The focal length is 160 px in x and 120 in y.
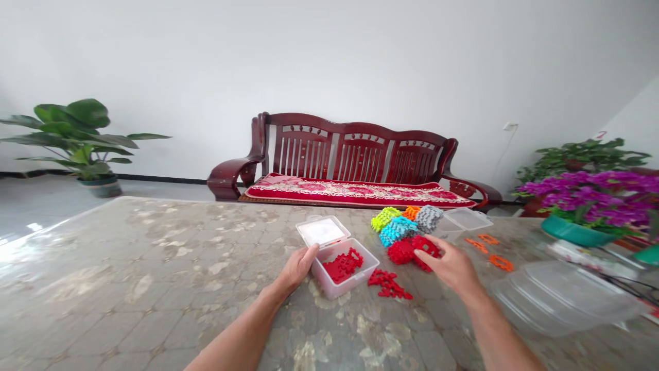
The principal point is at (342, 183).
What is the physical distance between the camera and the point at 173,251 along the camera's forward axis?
0.400 m

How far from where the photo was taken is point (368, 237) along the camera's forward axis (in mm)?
534

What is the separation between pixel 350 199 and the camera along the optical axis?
101.5cm

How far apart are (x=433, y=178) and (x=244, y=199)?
1620 mm

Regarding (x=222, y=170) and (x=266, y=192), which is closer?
(x=222, y=170)

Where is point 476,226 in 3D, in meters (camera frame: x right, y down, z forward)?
(0.455, 0.193, 0.550)

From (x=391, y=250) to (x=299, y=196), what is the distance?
661 millimetres

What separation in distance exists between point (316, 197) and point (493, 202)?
1.244 m

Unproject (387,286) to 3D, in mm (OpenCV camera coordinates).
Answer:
(103, 315, 371)

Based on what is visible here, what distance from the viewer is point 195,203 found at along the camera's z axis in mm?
593

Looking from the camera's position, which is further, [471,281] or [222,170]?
[222,170]

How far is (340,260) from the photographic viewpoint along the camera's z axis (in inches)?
16.24

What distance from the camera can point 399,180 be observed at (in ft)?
5.069

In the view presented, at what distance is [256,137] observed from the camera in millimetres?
1203

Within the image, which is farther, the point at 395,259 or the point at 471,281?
the point at 395,259

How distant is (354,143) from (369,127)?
0.693ft

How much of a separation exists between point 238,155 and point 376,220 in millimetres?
1457

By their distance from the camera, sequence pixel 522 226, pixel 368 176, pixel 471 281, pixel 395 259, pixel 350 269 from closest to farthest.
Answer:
pixel 471 281
pixel 350 269
pixel 395 259
pixel 522 226
pixel 368 176

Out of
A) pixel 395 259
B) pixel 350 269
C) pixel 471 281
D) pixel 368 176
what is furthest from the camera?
pixel 368 176

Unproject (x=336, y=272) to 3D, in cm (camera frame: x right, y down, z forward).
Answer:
(-1.2, 27.0, 37.0)

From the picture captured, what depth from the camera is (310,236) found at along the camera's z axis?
1.327ft

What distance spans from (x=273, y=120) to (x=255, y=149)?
0.328 meters

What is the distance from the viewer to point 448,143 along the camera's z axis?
1.461m
